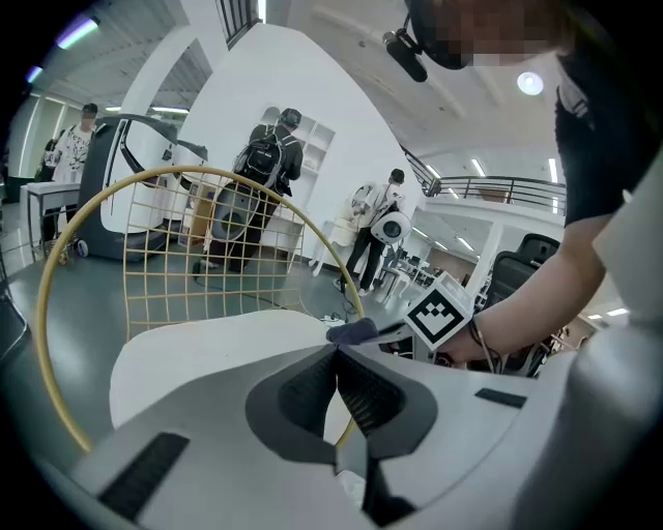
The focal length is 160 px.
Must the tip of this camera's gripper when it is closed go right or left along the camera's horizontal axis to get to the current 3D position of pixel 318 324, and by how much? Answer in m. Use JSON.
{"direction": "left", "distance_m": 0.046}

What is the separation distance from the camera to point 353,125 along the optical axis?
1.739 metres

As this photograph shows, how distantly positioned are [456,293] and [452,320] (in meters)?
0.037

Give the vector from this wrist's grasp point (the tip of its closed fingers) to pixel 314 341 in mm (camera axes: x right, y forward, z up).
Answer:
(-51, 226, -115)

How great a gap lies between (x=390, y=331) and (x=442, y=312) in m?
0.121

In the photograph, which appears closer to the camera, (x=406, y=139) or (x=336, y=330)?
(x=336, y=330)

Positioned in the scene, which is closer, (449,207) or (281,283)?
(281,283)

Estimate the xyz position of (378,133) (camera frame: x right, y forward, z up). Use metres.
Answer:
(0.683, 1.896, 2.045)

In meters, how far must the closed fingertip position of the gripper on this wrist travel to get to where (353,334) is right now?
0.197

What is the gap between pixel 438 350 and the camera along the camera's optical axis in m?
0.185

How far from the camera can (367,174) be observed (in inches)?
82.12

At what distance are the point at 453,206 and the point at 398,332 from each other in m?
4.752

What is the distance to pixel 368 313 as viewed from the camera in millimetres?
1695

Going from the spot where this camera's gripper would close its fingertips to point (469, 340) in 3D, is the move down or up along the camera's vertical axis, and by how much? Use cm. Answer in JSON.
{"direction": "down", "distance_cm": 4.6}

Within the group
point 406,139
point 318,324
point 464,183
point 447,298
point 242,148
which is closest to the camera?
point 447,298

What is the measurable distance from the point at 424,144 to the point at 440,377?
288.73 inches

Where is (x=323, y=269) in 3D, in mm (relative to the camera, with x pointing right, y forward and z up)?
(-149, 2372, -35)

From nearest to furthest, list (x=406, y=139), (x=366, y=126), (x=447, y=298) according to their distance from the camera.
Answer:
(x=447, y=298)
(x=366, y=126)
(x=406, y=139)

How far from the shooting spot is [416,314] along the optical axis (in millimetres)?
183

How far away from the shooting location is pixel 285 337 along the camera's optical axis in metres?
0.318

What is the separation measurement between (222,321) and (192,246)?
1.664 m

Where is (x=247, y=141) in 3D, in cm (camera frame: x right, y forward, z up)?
(-100.3, 138.8, 146.8)

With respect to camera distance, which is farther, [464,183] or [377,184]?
[464,183]

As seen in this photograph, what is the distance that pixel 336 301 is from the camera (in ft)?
5.199

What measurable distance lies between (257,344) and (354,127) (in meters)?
2.617

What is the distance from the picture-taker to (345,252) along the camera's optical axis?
2.300m

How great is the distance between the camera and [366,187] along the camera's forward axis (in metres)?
2.161
